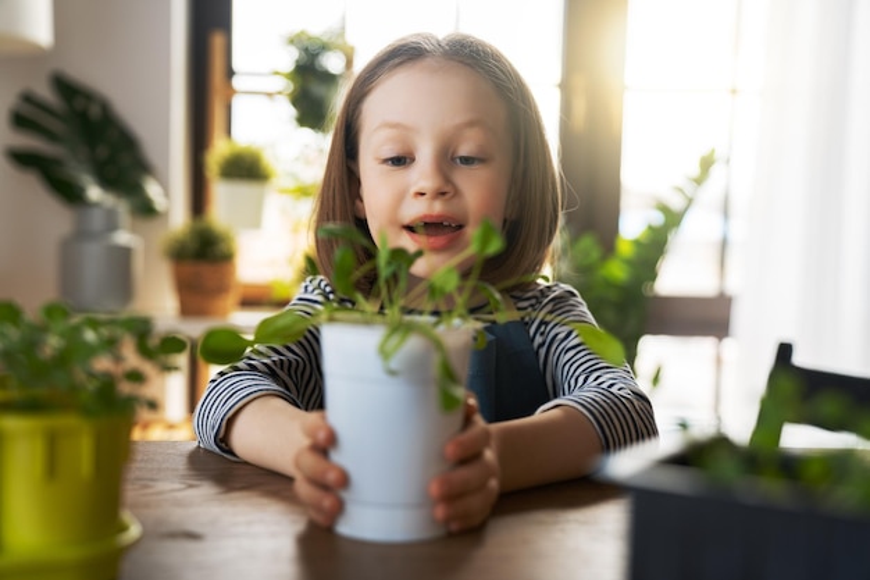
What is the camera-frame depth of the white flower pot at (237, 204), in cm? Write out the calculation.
Edge pixels: (214, 204), (264, 204)
Physical size across the line of sight: about 14.2 cm
Size in the image = 264 - 214 = 50 px
Focal length: about 940 px
Depth = focal length * physical size / size in the image = 940 * 14.2 / 50 = 267.0 cm
